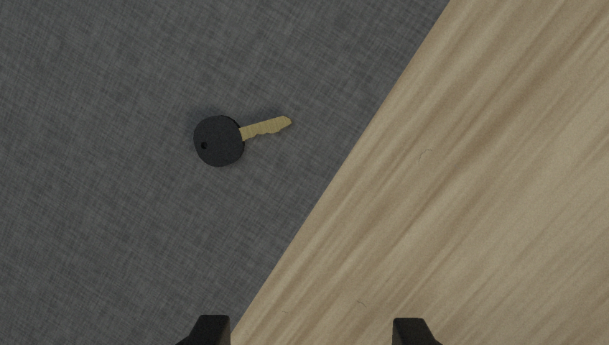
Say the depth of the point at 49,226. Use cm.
The point at 49,226 has a depth from the camera of 22.4cm.
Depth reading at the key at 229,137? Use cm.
Along the camera's viewing axis, the key at 229,137 is 18.9cm out.
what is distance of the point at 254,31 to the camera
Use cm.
The camera sees the point at 254,31 at a depth of 17.9cm.
